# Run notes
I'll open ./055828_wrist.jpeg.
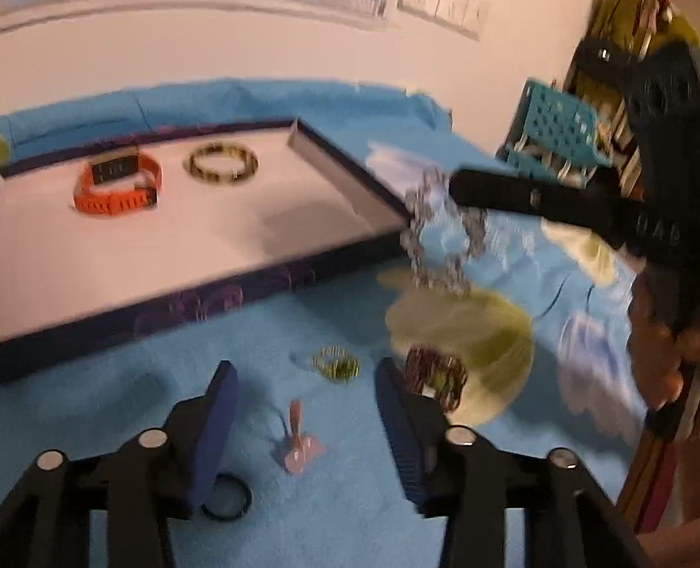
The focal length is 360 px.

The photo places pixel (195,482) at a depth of 6.5 cm.
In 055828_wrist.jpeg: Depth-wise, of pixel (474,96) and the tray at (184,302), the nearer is the tray at (184,302).
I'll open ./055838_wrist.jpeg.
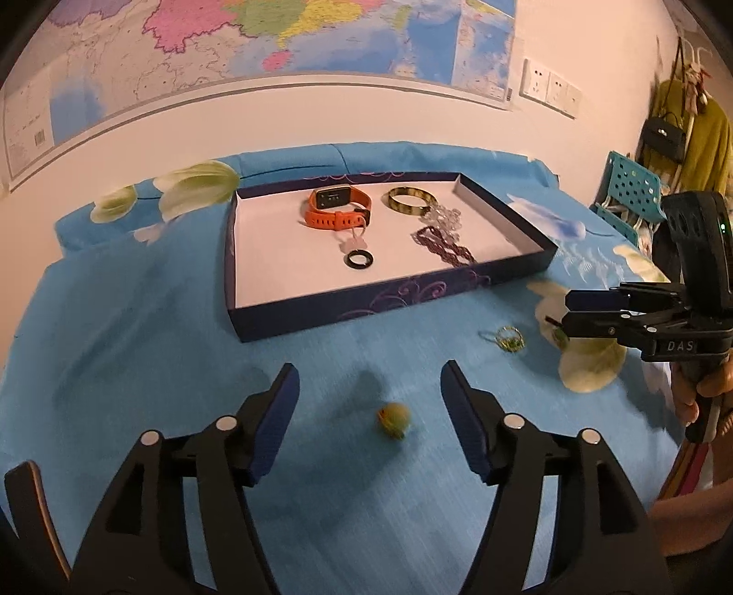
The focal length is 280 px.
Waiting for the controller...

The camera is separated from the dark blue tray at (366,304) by 18.7 cm.
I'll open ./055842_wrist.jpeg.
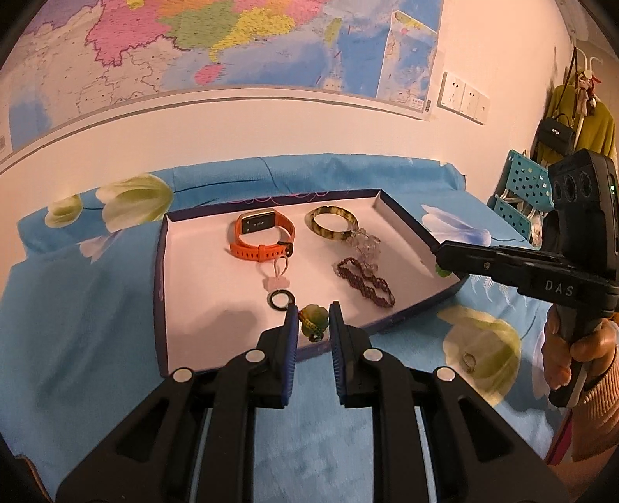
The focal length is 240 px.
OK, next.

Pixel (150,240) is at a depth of 23.5 cm.
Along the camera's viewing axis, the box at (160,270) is 18.2 cm out.
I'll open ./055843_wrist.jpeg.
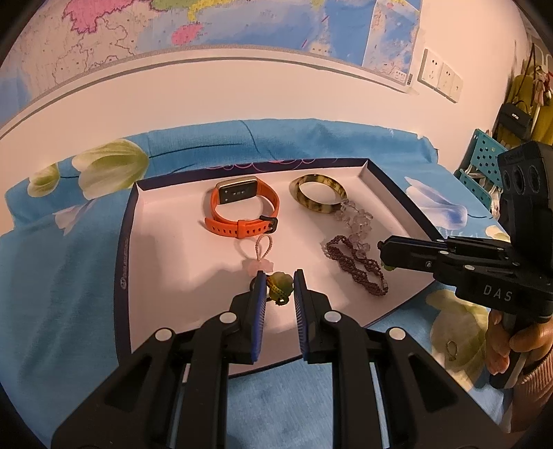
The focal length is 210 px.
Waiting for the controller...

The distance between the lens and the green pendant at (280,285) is 12.0 cm.
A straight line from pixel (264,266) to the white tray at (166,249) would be 8.7 cm long.
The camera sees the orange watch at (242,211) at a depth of 20.8 cm.
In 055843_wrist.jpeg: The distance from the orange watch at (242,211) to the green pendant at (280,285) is 10.7 cm.
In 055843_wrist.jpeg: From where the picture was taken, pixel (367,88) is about 30.7 cm away.
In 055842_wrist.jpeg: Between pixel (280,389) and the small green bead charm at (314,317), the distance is 5.1 cm.
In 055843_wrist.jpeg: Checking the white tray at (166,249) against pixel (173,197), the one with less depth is the white tray at (166,249).
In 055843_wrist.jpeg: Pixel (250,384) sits 10.7 cm from the camera.
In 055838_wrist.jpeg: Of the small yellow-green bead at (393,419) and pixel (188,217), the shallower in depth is the small yellow-green bead at (393,419).
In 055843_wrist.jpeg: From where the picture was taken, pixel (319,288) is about 16.3 cm away.
